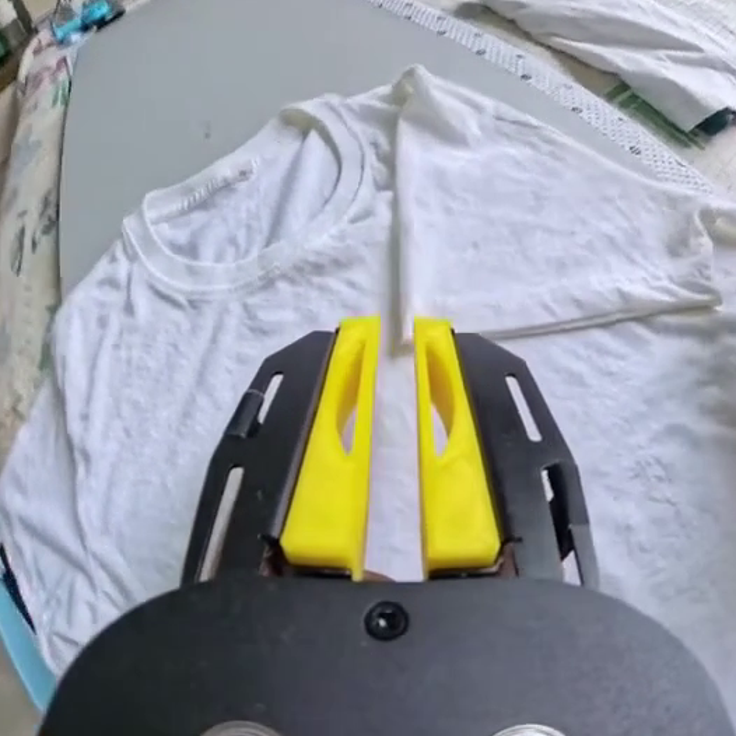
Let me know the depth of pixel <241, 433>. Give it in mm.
86 mm
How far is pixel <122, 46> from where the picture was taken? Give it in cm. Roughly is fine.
54 cm
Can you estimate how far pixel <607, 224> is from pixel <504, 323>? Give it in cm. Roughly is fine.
12 cm
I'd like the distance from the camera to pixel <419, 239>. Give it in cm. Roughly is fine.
25 cm
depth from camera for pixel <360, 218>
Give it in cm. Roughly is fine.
27 cm
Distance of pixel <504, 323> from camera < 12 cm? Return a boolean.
false
